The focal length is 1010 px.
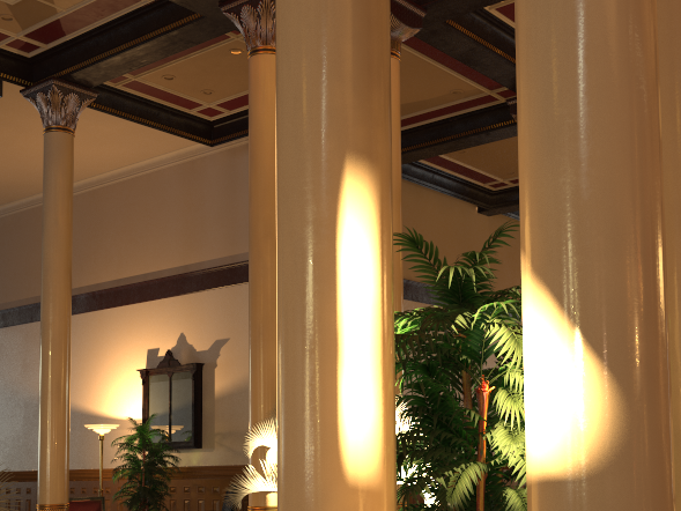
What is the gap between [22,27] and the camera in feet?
38.0

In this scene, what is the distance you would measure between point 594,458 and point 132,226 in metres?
15.1

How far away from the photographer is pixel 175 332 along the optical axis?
621 inches

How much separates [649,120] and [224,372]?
12.9 meters

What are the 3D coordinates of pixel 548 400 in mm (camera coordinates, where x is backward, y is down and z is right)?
(-2334, 341, 496)

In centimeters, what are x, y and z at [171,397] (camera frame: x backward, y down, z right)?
(-1549, 220, -258)

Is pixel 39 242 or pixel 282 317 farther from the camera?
pixel 39 242

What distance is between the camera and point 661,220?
2.43 m

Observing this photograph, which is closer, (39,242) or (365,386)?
(365,386)

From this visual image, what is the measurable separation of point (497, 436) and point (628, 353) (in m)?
1.04

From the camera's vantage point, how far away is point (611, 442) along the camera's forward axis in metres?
2.24

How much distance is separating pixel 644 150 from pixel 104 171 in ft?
51.3

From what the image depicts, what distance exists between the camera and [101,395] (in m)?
16.7

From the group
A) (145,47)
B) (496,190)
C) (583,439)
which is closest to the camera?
(583,439)

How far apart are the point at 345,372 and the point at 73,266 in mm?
15591

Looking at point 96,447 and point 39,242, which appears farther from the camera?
point 39,242

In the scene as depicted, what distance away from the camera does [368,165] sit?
2.96 m

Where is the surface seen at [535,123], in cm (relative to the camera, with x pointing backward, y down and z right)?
(-249, -32, 47)

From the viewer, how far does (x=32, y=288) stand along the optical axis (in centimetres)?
1837

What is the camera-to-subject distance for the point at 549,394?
91.9 inches

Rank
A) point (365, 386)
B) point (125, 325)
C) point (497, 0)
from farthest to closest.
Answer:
point (125, 325) → point (497, 0) → point (365, 386)

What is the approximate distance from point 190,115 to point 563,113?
482 inches

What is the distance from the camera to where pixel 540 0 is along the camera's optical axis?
253 cm
